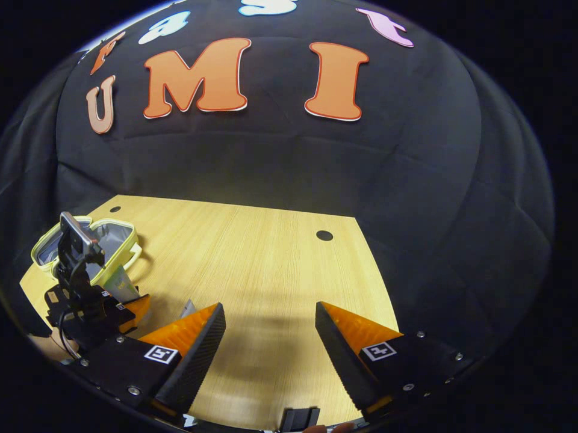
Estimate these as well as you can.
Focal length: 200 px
How long would a straight line from pixel (379, 263) to pixel (374, 263) be? Give it in millimeters. A rough figure will do. Format: JSON
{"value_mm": 328}
how far away is pixel (108, 193) from pixel (306, 163)
Give it in millimeters. A rough figure will do. Format: JSON
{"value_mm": 977}
I want to know how far pixel (379, 263) is from the camera. Give it in millimeters. A rough figure will do. Format: JSON
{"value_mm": 786}
